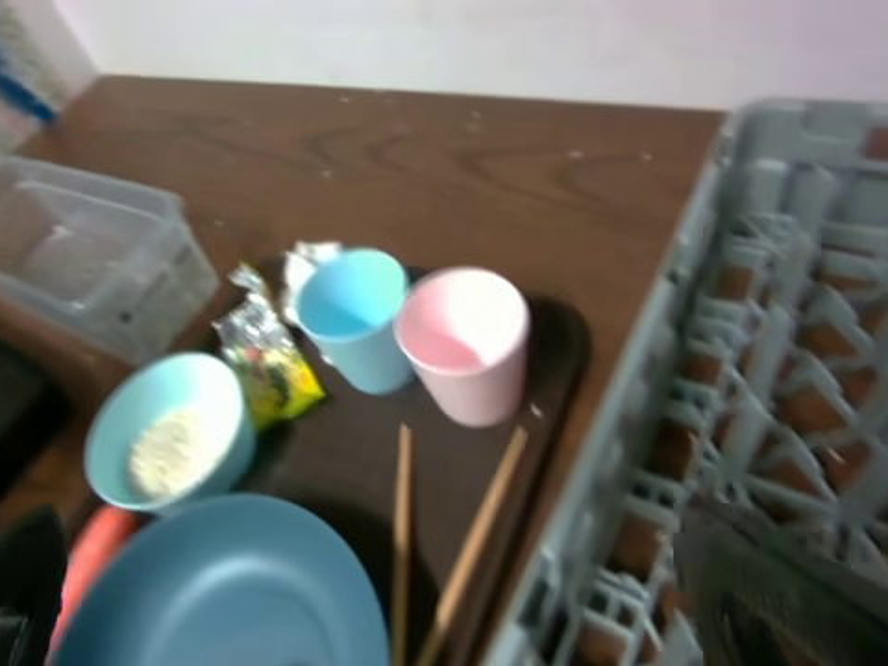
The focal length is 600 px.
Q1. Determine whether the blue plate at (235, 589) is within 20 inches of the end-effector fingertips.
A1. yes

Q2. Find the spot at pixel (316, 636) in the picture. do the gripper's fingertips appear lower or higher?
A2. higher

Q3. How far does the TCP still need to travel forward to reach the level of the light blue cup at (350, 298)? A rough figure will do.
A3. 13 inches

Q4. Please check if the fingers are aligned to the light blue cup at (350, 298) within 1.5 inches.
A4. no

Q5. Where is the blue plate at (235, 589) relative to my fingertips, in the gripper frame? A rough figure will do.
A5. left: 3 inches; down: 9 inches; forward: 8 inches

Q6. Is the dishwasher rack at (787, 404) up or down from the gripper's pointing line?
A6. down

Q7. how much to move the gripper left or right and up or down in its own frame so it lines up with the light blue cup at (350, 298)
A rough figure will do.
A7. left: 1 inch, then down: 3 inches

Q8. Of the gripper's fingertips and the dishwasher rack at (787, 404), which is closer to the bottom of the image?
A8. the gripper's fingertips

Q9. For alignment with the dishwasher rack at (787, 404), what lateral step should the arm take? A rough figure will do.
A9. right: 9 inches

